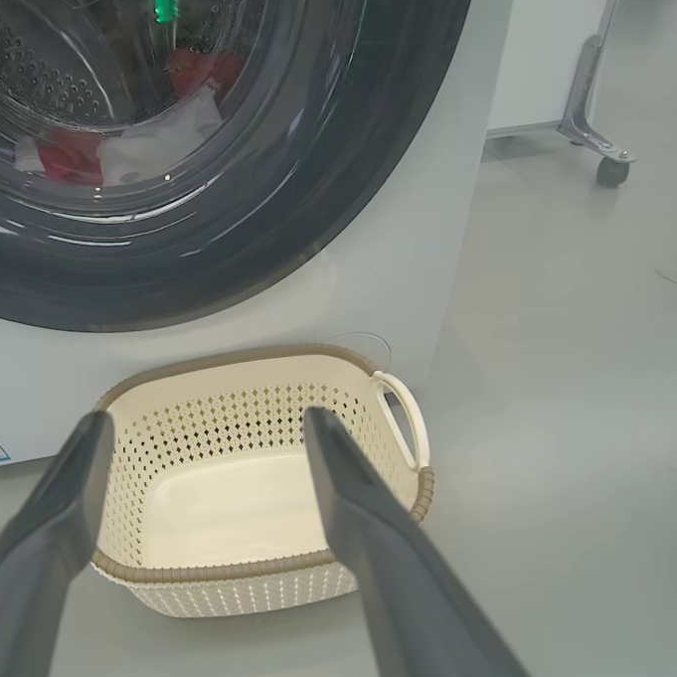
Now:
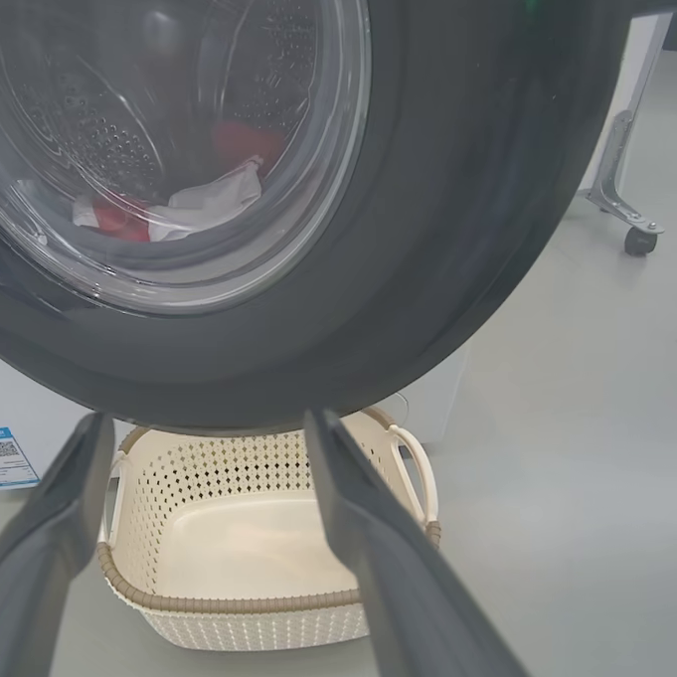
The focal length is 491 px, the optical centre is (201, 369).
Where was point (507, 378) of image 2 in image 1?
[486, 317]
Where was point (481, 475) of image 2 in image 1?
[465, 418]
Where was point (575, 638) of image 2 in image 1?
[567, 574]
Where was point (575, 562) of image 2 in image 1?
[563, 498]
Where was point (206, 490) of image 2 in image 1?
[186, 454]
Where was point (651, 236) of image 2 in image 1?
[623, 165]
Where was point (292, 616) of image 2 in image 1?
[282, 578]
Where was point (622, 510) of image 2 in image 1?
[608, 442]
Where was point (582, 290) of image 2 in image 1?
[557, 224]
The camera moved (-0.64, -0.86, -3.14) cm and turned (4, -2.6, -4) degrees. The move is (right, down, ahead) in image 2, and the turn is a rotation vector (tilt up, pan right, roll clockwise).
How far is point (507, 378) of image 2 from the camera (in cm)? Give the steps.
Match in image 1: (486, 317)
Lens distortion: small
With the camera's turn undone = (486, 317) rotated by (-4, 2.6, 4) degrees = (517, 372)
Parallax in x = 517 - 507 = 10 px
Pixels from centre = 517 - 201 = 316 px
Depth = (focal length * move right - pixels from centre * move ahead) / parallax = (491 * (-0.64) - 316 * (-3.14)) / 10 = (-314.24 - (-992.24)) / 10 = 678 / 10 = 67.8 cm
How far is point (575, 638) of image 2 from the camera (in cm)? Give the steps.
Match in image 1: (567, 574)
Lens distortion: too large to triangulate
Depth by eye ~ 43.9 cm
